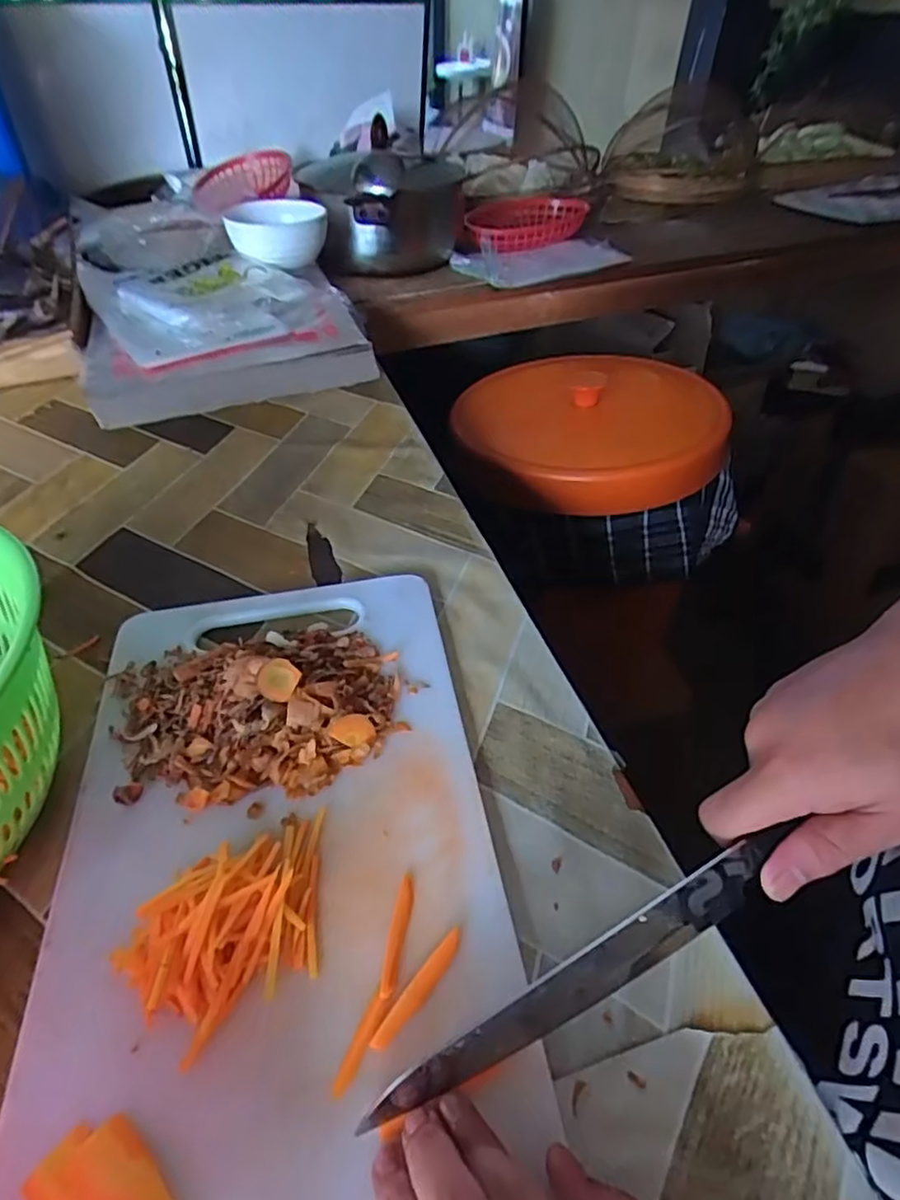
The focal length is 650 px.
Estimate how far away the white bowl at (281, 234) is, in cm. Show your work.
Edges: (223, 227), (327, 227)
Physical size ≈ 13.3 cm
Size in the image = 327 − 223 = 104 px
Distance from the camera = focal length × physical size ÷ size in the image = 650 × 13.3 ÷ 104 = 83.1 cm
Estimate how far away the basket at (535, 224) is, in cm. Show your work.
Edges: (464, 228), (587, 216)
Physical size ≈ 18.7 cm
Size in the image = √((587 − 464)² + (228 − 216)²) = 124 px
Distance from the camera = focal length × physical size ÷ size in the image = 650 × 18.7 ÷ 124 = 98.0 cm
